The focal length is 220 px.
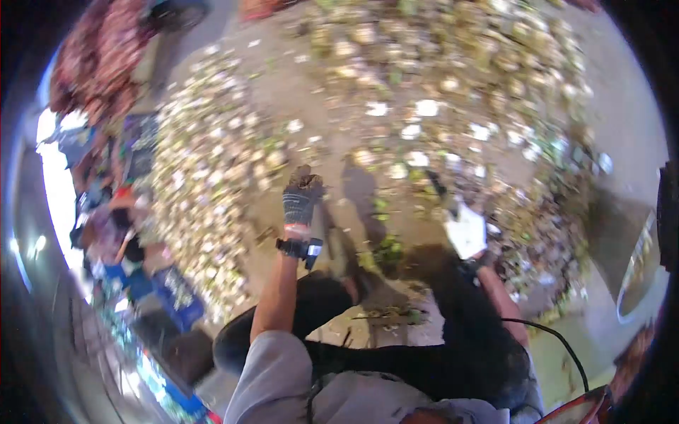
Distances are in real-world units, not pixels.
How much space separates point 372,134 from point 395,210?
0.709 ft

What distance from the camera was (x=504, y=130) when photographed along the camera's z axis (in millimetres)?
407

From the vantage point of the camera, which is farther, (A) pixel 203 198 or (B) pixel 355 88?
(A) pixel 203 198

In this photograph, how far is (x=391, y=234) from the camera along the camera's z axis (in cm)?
60.9

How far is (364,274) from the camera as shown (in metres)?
0.695

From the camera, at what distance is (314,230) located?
64.5 cm

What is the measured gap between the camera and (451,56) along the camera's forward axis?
36.7cm

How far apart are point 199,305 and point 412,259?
1635 millimetres

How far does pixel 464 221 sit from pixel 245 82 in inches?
32.92

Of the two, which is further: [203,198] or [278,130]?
[203,198]

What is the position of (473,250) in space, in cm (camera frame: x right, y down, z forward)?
(25.4, 6.6, 37.1)

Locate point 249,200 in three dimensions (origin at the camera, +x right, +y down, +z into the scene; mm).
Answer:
(-358, -65, 772)

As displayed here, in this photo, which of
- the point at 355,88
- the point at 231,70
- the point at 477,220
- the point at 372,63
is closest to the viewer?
the point at 477,220

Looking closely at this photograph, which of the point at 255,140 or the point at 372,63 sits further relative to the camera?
the point at 255,140

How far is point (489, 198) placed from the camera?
47.3 centimetres

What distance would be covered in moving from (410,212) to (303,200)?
0.957ft

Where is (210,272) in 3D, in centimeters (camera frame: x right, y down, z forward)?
(-73.8, 30.6, 101.4)

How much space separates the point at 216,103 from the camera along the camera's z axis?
67.9 cm

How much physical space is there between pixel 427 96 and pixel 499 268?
49.1cm

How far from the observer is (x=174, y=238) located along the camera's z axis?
103.8cm

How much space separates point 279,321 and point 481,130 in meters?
0.644

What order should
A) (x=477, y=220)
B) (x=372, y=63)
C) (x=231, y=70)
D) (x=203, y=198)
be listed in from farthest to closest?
(x=203, y=198) → (x=231, y=70) → (x=372, y=63) → (x=477, y=220)

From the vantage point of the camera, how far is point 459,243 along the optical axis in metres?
0.384
